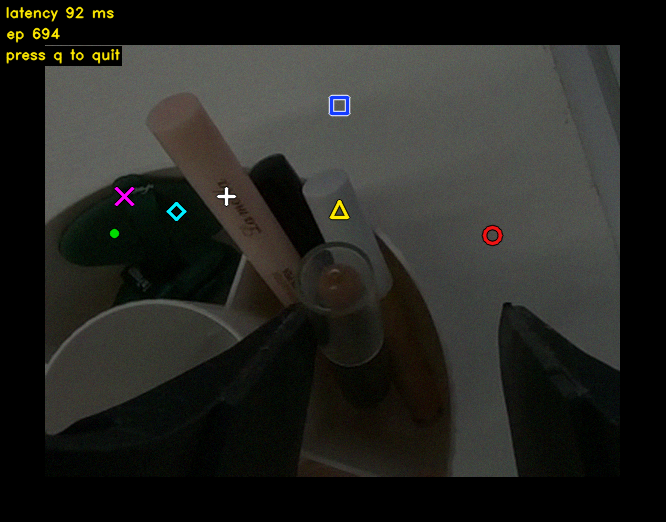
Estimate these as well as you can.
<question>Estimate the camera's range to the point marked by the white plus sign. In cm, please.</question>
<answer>about 14.4 cm</answer>
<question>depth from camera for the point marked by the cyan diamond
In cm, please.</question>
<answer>about 18.6 cm</answer>
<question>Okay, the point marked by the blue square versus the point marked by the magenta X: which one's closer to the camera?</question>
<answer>the point marked by the magenta X</answer>
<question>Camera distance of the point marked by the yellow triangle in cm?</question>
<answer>about 15.6 cm</answer>
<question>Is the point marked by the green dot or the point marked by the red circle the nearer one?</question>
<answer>the point marked by the green dot</answer>
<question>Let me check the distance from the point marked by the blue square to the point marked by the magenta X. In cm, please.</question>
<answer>about 12.4 cm</answer>
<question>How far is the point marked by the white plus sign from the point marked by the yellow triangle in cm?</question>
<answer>about 3.0 cm</answer>
